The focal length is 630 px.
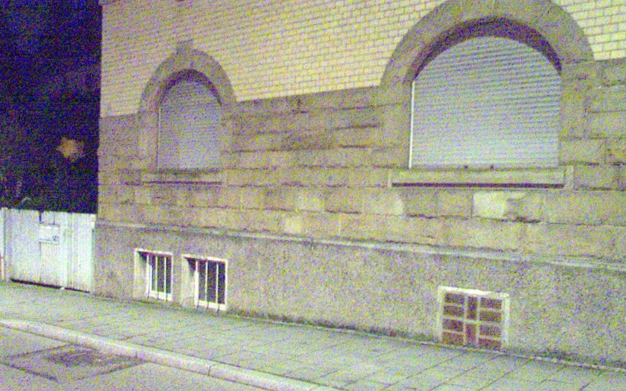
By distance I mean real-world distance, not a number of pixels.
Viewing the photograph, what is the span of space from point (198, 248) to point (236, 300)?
40.4 inches

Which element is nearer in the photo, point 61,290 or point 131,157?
point 131,157

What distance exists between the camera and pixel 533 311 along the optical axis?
19.8 ft

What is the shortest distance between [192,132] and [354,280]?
3783mm

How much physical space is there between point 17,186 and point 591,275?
1396 cm

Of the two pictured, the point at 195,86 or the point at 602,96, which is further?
the point at 195,86

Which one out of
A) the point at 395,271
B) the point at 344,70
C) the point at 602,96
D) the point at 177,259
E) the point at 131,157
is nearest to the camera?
the point at 602,96

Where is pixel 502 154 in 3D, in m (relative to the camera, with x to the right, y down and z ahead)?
(1.94, -0.41, 6.58)

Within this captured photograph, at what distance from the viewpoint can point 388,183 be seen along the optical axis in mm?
7214

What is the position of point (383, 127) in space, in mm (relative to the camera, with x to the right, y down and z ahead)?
(796, -748, 7188)

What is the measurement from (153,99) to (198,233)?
7.73ft

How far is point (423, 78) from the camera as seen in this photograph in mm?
7172

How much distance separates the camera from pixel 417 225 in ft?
22.7

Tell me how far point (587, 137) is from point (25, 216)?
1070 cm

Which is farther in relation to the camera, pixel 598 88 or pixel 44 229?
pixel 44 229

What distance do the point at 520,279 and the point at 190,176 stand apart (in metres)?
5.03

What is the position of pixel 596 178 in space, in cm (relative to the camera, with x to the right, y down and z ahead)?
(256, -14, 582)

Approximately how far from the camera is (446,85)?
7.00 meters

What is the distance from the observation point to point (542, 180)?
6.11m

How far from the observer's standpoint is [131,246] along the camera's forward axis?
33.0 ft

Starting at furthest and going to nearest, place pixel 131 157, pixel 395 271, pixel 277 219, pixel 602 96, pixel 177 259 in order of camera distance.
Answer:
1. pixel 131 157
2. pixel 177 259
3. pixel 277 219
4. pixel 395 271
5. pixel 602 96

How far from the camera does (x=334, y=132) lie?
7.61m

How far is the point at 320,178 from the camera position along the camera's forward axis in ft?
25.4
